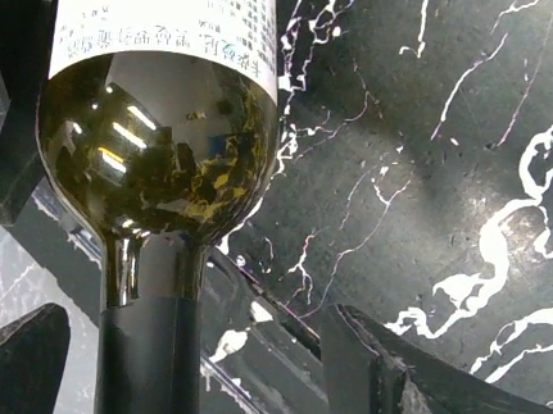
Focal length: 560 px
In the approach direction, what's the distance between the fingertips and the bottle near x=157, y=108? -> 3.6 centimetres.
